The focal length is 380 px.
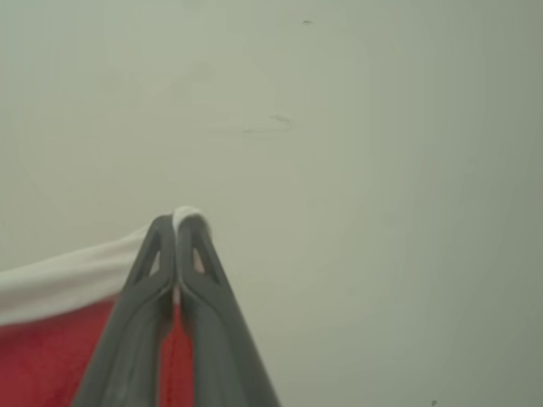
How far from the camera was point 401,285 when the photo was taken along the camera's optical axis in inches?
17.58

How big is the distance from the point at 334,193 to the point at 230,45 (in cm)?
21.0

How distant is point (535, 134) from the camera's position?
457 millimetres

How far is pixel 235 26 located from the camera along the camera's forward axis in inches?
17.70

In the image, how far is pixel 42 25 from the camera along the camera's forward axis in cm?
43.0

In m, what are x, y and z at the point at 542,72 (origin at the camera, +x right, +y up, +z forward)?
(0.282, 0.138, 0.458)

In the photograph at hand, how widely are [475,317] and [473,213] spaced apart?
0.112 meters

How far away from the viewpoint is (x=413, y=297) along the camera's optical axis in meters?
0.446

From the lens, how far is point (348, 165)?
1.471 ft

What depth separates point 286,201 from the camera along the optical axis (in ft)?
1.455

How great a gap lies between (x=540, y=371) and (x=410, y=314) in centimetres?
14.8

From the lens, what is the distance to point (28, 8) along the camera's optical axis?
0.427 m

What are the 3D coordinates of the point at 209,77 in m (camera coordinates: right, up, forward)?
(-0.073, 0.149, 0.445)

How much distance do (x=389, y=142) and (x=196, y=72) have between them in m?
0.233

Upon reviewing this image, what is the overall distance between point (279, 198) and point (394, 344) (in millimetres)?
204

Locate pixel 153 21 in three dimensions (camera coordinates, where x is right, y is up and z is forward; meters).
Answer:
(-0.141, 0.221, 0.442)

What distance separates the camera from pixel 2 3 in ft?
1.381

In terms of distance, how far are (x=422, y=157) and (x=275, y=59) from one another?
19.5cm
